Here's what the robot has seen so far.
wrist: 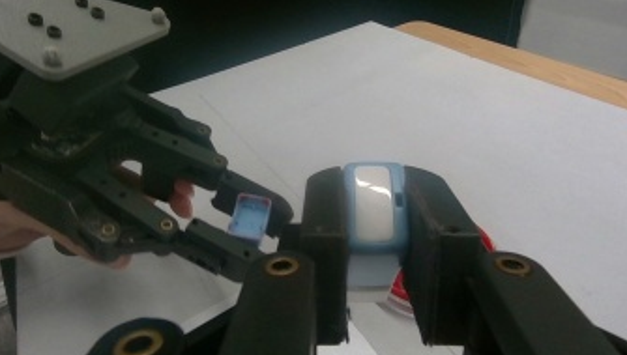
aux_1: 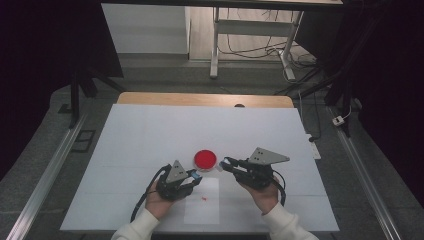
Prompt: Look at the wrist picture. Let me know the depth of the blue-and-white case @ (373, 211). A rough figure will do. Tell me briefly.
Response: The blue-and-white case @ (373, 211) sits about 9 cm away.

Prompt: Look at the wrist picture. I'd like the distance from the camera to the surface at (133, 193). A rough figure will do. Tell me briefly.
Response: It's roughly 18 cm from the lens.

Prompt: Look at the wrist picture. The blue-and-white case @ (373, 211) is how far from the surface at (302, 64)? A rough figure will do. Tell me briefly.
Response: It's about 46 cm.

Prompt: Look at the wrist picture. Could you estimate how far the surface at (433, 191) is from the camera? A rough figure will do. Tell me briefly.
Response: Close to 9 cm.

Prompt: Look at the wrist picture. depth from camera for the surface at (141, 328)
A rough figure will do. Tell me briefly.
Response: Close to 6 cm.

